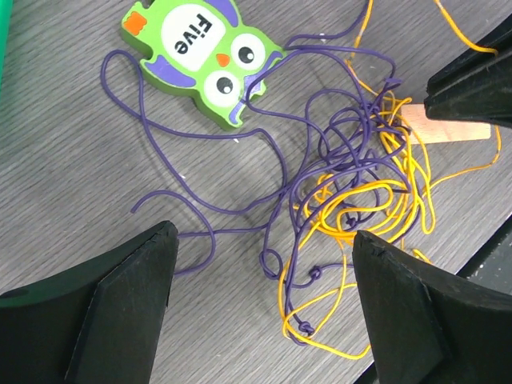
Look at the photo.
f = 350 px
Filling the blank in 'the green owl block at pixel [208, 54] is to the ___ of the wooden block at pixel [437, 131]', which word makes it true, right or left? Format: JSON
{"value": "left"}

Measuring the gap starting at the gripper and ending at the wooden block at pixel [437, 131], which direction would the ruler point, from the camera's view, right or left? Format: JSON
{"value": "right"}

